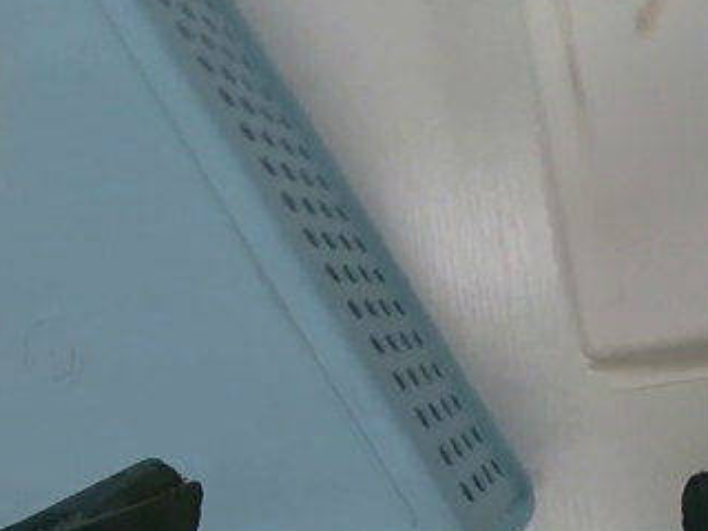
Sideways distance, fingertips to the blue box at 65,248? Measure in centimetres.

left by 13.1 cm

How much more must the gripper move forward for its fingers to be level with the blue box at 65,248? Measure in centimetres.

14.3 cm

